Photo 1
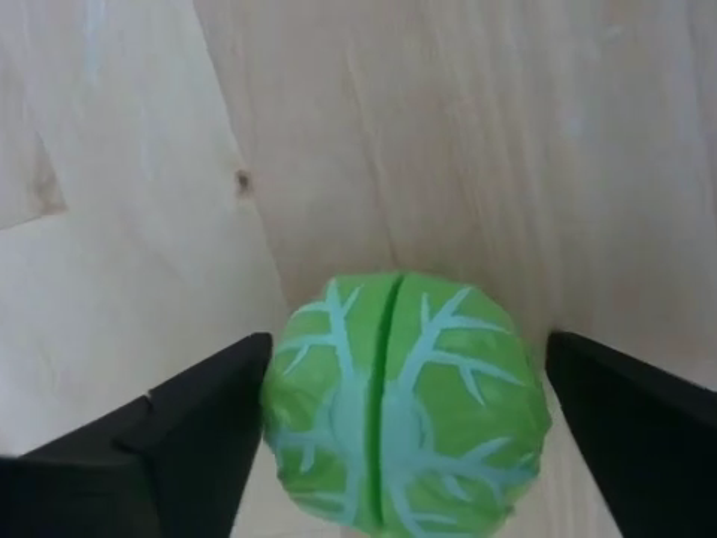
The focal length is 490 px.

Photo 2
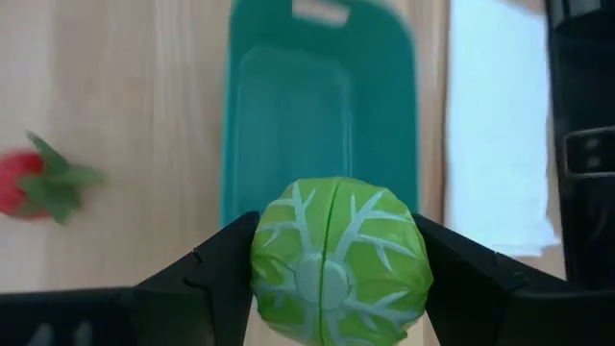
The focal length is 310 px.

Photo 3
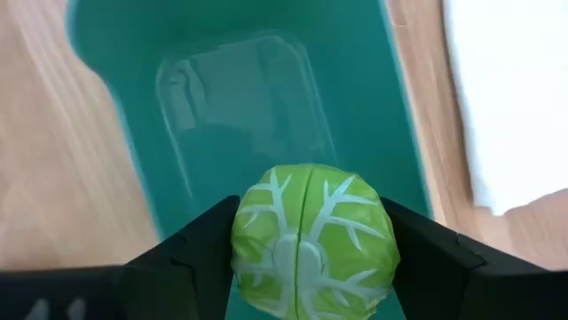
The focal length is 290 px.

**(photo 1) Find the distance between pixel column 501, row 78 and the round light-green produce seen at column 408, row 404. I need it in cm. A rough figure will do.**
about 6 cm

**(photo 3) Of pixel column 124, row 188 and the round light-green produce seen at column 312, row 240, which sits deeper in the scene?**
pixel column 124, row 188

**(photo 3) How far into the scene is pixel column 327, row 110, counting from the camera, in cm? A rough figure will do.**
about 15 cm

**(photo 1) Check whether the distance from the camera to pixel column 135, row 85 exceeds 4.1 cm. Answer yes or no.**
yes

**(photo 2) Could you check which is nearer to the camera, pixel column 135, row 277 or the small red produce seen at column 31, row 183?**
the small red produce seen at column 31, row 183

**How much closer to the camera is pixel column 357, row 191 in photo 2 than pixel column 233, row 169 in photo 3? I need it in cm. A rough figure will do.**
6 cm

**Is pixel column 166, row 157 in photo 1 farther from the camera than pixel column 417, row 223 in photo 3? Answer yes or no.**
yes

